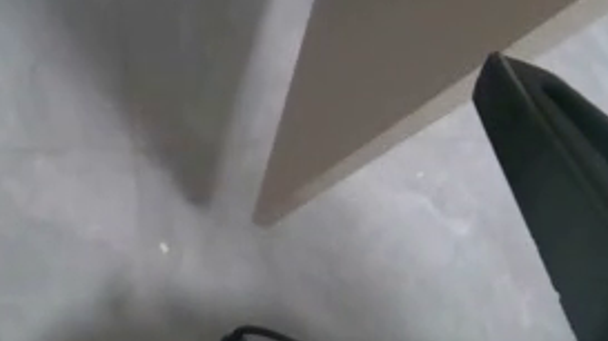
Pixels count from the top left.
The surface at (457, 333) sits ninety-eight centimetres from the camera.
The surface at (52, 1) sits ninety centimetres from the camera.
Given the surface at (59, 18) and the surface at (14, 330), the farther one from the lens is the surface at (59, 18).
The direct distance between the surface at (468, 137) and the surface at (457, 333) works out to twenty-eight centimetres.
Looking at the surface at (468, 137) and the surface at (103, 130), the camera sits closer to the surface at (103, 130).
